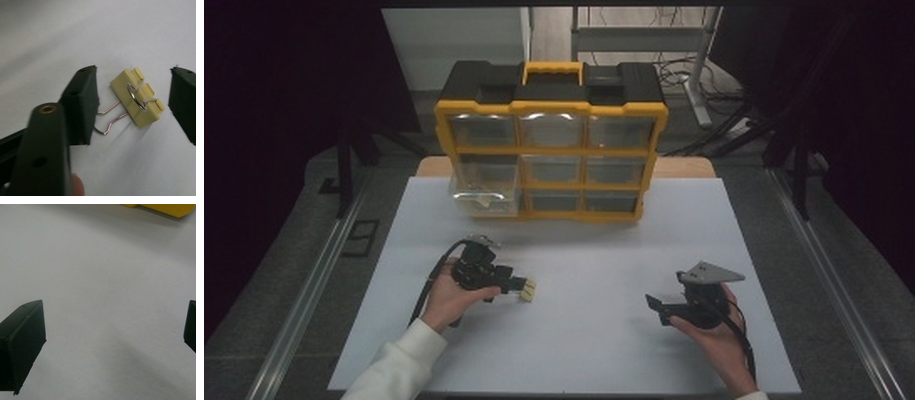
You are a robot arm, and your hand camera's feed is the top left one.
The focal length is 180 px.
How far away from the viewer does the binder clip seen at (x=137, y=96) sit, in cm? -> 12.2 cm
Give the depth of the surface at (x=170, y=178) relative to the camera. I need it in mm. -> 130 mm
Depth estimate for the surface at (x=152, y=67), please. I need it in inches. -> 6.0 in
